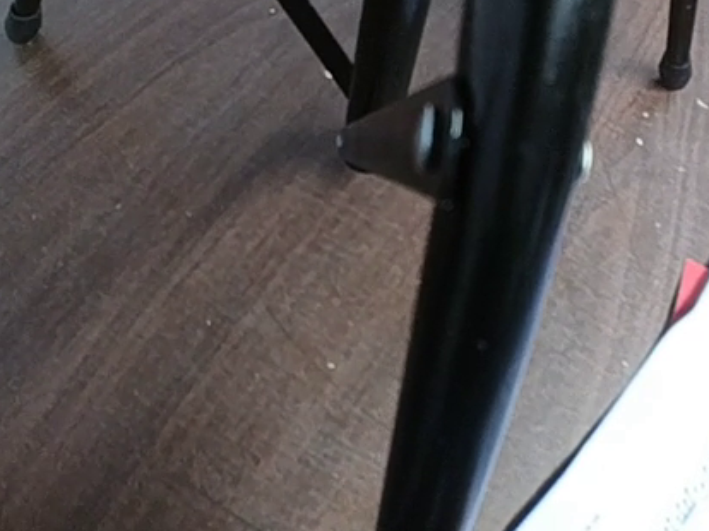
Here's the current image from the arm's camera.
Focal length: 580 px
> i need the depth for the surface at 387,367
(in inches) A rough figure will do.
8 in
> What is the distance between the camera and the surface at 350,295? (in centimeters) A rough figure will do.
20 cm
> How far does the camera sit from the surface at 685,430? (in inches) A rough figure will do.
7 in
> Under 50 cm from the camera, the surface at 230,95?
yep
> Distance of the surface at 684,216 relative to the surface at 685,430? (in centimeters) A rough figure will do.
10 cm
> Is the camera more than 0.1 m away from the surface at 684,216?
yep
